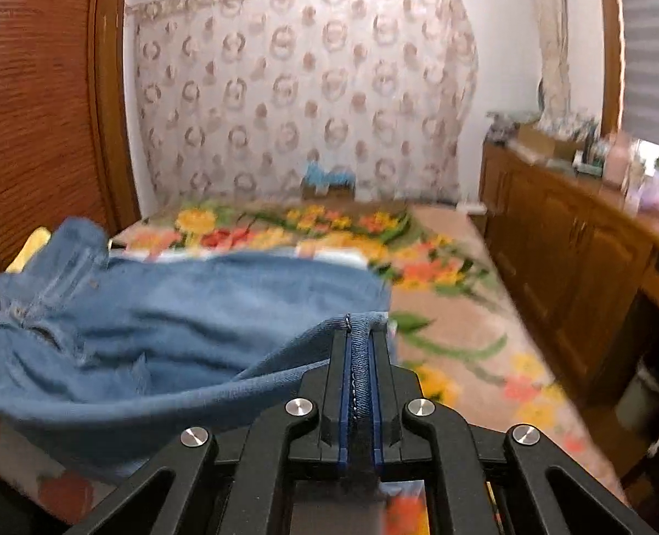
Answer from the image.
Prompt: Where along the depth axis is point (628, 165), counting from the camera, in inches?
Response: About 40.3 in from the camera.

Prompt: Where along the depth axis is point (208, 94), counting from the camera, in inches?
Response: About 80.9 in from the camera.

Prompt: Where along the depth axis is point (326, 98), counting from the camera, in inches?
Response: About 81.2 in from the camera.

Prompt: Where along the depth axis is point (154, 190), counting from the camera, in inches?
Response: About 94.8 in from the camera.

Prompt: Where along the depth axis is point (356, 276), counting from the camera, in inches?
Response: About 23.7 in from the camera.

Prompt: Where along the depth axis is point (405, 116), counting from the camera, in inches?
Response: About 80.7 in from the camera.

